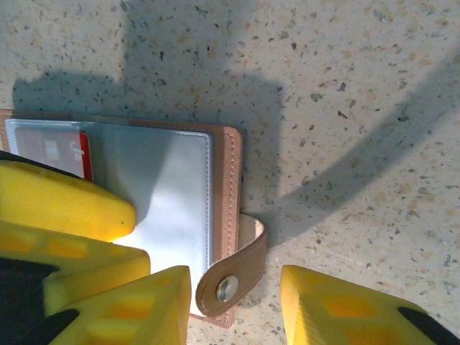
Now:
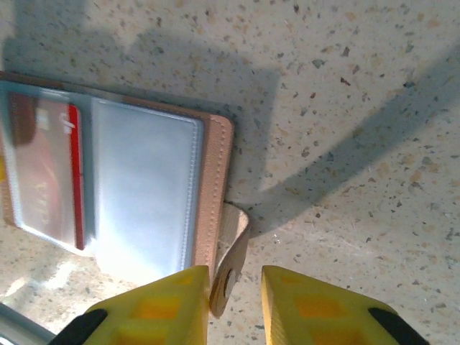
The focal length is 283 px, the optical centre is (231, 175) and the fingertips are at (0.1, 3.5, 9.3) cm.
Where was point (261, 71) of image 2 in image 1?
[262, 103]
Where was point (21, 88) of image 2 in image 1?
[30, 124]
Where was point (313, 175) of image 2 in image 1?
[313, 202]
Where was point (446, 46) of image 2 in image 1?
[438, 84]
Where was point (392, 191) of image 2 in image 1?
[390, 219]
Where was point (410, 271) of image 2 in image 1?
[410, 296]
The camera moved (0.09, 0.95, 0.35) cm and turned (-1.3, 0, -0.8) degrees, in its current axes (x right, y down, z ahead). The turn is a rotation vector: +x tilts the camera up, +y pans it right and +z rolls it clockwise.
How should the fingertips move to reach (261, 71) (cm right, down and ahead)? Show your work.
In image 1: (262, 103)
Lens distortion: small
Without the rotation = (262, 103) rotated by (1.3, 0, 0.8) degrees = (263, 97)
Disparity in y = 97 - 71 = 26 px
Pixels from centre = 97 - 175 = -78 px
Depth = (focal length * move down - pixels from centre * move ahead) / disparity = (283 * 0.95 - (-78) * 0.35) / 26 = (268.85 - (-27.3)) / 26 = 296.15 / 26 = 11.4 cm
Right of the camera = (x - centre x) * depth / focal length = (261 - 231) * 11.4 / 283 = 1.2 cm
Down from the camera = (y - centre y) * depth / focal length = (71 - 175) * 11.4 / 283 = -4.2 cm
Offset = (right, down, depth) - fingertips = (1.2, -4.2, 11.4) - (0.1, 3.5, 9.3) = (1.1, -7.7, 2.1) cm
Between the fingers? no
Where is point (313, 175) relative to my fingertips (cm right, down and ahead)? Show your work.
In image 1: (313, 202)
Lens distortion: small
Without the rotation = (313, 202) rotated by (1.3, 0, 0.8) degrees = (313, 197)
Disparity in y = 197 - 175 = 22 px
Pixels from centre = 197 - 175 = 22 px
Depth = (focal length * move down - pixels from centre * move ahead) / disparity = (283 * 0.95 - 22 * 0.35) / 22 = (268.85 - 7.7) / 22 = 261.15 / 22 = 11.9 cm
Right of the camera = (x - centre x) * depth / focal length = (313 - 231) * 11.9 / 283 = 3.4 cm
Down from the camera = (y - centre y) * depth / focal length = (175 - 175) * 11.9 / 283 = 0.0 cm
Offset = (right, down, depth) - fingertips = (3.4, 0.0, 11.9) - (0.1, 3.5, 9.3) = (3.3, -3.5, 2.6) cm
Between the fingers? no
